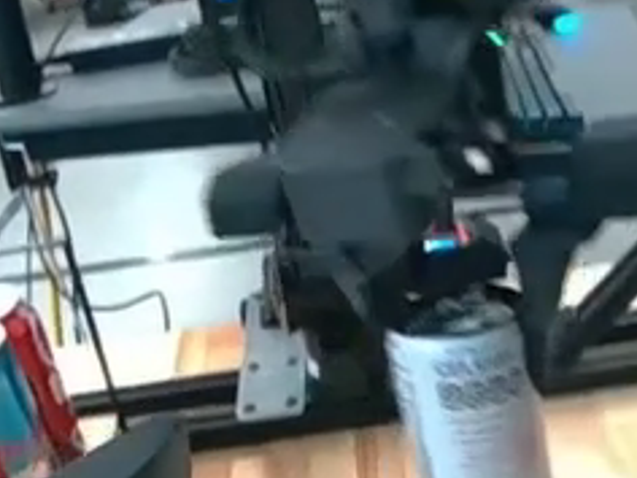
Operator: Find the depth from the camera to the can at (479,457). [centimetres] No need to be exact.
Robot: I'd say 33 centimetres.
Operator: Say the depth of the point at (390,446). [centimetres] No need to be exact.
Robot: 60 centimetres from the camera.
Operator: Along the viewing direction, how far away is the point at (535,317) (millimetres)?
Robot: 324 millimetres or so.
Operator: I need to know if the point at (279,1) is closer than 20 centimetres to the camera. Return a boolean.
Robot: false
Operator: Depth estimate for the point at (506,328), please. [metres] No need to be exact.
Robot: About 0.33 metres from the camera.
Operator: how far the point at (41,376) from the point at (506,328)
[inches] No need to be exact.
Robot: Approximately 12 inches.
